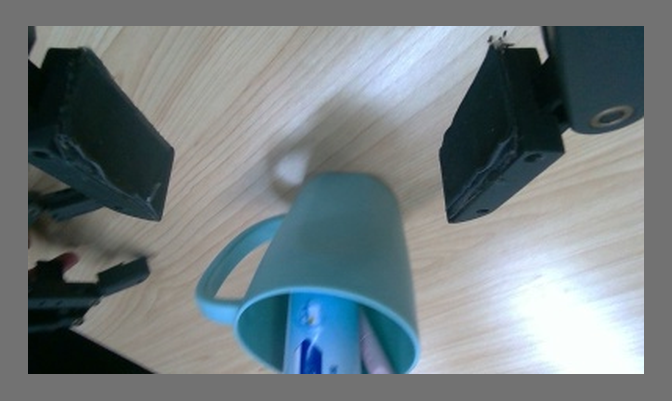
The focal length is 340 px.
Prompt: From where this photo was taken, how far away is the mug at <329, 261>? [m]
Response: Roughly 0.151 m.

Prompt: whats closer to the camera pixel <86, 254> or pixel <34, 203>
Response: Pixel <34, 203>.

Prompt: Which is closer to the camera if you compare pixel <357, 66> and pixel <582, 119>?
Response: Pixel <582, 119>.

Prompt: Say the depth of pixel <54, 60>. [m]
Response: Roughly 0.067 m.

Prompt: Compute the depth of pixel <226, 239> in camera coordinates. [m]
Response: Roughly 0.274 m.

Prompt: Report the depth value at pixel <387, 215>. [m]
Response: Roughly 0.194 m.

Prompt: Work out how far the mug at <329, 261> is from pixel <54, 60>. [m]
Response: Roughly 0.114 m.

